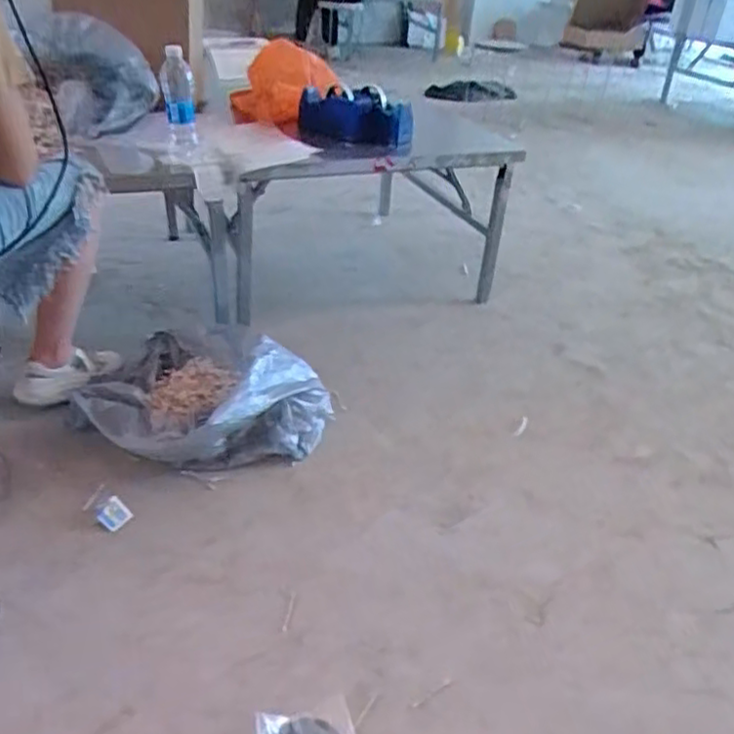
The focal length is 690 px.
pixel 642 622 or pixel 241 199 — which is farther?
pixel 241 199

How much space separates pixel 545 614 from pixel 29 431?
3.458 feet

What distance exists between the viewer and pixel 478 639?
42.93 inches

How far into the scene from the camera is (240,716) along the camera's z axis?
97.4 cm

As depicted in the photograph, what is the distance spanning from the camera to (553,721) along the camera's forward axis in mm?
995

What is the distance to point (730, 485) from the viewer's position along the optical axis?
141.0cm

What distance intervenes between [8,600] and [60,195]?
658 mm

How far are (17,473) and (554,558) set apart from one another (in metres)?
1.019

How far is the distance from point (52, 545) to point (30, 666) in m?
0.246

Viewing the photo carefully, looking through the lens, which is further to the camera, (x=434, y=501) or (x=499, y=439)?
(x=499, y=439)

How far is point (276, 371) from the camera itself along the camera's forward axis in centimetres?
141.5

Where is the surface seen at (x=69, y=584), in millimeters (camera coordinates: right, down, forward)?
(-485, 354, 1122)

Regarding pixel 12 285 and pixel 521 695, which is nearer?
pixel 521 695

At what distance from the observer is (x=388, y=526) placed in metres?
1.289

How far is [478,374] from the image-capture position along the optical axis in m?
1.710

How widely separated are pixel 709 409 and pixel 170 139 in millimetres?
1336

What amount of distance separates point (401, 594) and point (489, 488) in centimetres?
32.5

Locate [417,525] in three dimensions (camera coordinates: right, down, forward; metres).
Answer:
(0.094, 0.296, 1.285)

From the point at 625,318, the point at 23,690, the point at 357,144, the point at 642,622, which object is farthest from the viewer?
the point at 625,318

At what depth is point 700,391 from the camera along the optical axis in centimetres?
164.3

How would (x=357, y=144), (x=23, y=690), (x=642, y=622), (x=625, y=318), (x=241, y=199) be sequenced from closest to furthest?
(x=23, y=690) < (x=642, y=622) < (x=241, y=199) < (x=357, y=144) < (x=625, y=318)

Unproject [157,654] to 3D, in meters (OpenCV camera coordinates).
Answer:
(-0.316, 0.433, 1.037)

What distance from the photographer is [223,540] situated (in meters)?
1.243
